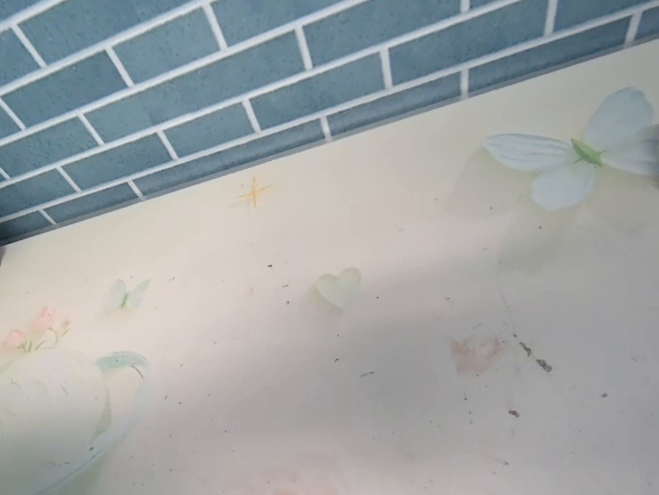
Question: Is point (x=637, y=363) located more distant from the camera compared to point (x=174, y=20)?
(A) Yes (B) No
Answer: (B)

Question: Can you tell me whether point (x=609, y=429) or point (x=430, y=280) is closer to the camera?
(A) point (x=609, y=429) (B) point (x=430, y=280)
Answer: (A)

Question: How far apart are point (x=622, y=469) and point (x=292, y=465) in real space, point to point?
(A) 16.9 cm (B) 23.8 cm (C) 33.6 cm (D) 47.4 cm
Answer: (A)

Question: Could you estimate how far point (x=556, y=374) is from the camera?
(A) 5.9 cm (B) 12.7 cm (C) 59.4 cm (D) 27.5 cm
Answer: (D)

